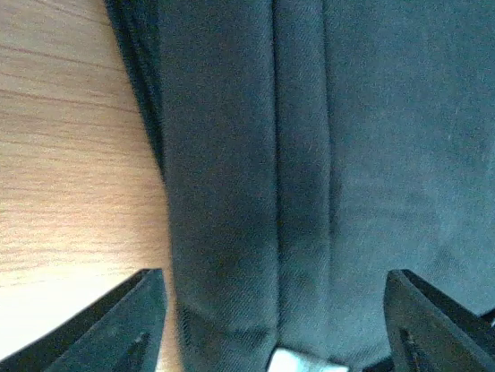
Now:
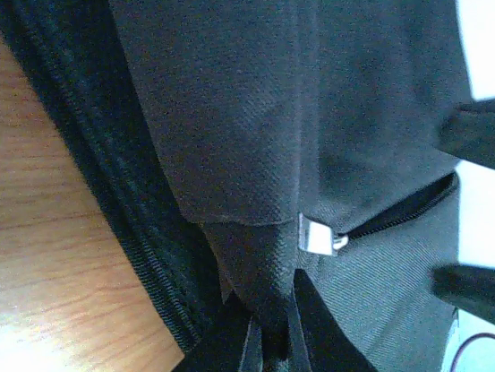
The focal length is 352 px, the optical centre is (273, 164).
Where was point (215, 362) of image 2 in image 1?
on the gripper
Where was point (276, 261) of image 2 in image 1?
moved
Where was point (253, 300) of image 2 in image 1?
on the gripper
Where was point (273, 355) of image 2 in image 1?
moved
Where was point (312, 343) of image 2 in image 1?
on the gripper
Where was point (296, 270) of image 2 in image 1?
on the gripper
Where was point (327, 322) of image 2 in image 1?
on the gripper
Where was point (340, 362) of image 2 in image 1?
on the gripper
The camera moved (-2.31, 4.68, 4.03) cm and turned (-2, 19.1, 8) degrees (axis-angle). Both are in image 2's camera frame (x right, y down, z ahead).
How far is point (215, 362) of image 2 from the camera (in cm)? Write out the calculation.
Same point in image 1: it moves with the camera, so can't triangulate
Estimated depth ≈ 5.2 cm
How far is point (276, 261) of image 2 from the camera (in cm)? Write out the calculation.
Same point in image 1: it moved, so can't triangulate
Estimated depth ≈ 7.0 cm
